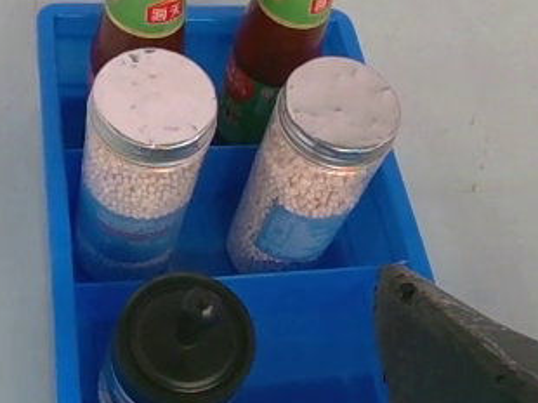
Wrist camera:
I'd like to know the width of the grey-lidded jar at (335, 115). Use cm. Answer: 6 cm
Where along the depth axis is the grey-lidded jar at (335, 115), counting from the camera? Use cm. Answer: 35 cm
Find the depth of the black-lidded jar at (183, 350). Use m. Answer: 0.32 m
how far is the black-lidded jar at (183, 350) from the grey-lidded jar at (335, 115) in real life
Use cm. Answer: 13 cm
